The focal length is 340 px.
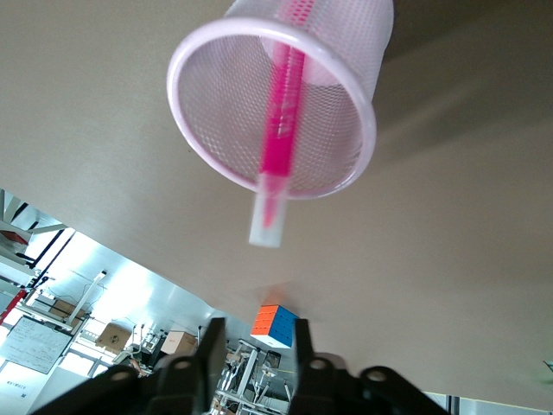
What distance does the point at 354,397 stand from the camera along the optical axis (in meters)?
0.106

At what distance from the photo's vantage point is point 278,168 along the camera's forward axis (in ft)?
0.460

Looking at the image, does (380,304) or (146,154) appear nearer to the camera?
(146,154)

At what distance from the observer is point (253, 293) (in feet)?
2.031

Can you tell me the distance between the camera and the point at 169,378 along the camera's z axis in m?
0.109

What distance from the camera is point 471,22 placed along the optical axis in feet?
0.551

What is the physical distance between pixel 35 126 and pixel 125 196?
0.424 feet

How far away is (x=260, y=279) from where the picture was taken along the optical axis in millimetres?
549

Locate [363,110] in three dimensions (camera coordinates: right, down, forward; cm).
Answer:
(2.7, -3.3, 10.9)

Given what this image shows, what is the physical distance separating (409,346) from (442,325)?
13.9 centimetres

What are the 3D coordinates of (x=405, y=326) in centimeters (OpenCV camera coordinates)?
(19.7, 17.9, 51.8)

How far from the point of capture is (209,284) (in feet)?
2.183

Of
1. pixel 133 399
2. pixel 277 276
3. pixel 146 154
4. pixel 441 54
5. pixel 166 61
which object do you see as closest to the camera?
pixel 133 399

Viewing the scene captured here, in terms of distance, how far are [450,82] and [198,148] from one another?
15.1cm

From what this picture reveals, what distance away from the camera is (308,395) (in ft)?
0.306

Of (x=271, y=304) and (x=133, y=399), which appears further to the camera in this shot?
(x=271, y=304)

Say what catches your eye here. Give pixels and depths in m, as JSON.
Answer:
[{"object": "magenta-pink marker", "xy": [282, 130], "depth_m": 0.137}, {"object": "pale pink cup", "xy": [346, 78], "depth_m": 0.104}]

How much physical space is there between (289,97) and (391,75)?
10.1cm
